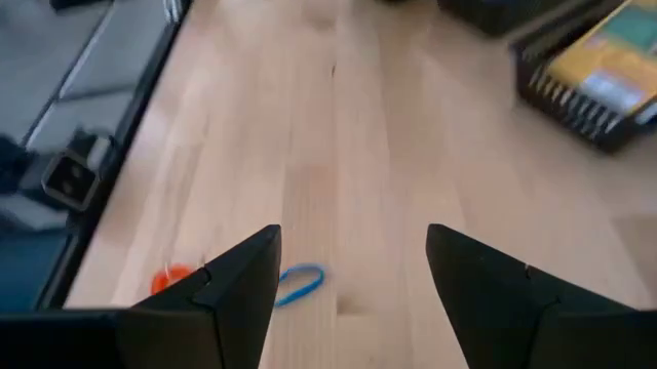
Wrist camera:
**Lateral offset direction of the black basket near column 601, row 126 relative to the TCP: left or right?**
From what I can see, right.

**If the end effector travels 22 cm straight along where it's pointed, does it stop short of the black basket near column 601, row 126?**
No.

